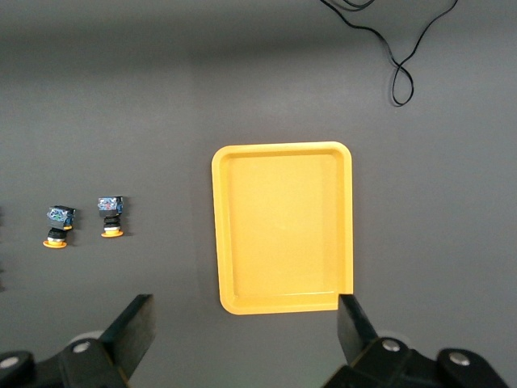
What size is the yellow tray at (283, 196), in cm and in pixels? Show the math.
True size ≈ 33.2 cm
Opposite edges: (280, 144), (288, 311)
Size in pixels = √((288 - 280)² + (311 - 144)²) = 167 px
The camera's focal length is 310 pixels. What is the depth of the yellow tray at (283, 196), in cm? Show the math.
Distance = focal length · true size / size in pixels = 310 · 33.2 / 167 = 61.6 cm
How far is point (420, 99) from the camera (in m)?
0.61
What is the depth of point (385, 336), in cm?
66.0
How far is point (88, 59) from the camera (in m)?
0.59
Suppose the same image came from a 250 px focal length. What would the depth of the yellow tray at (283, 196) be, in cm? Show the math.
Distance = focal length · true size / size in pixels = 250 · 33.2 / 167 = 49.7 cm
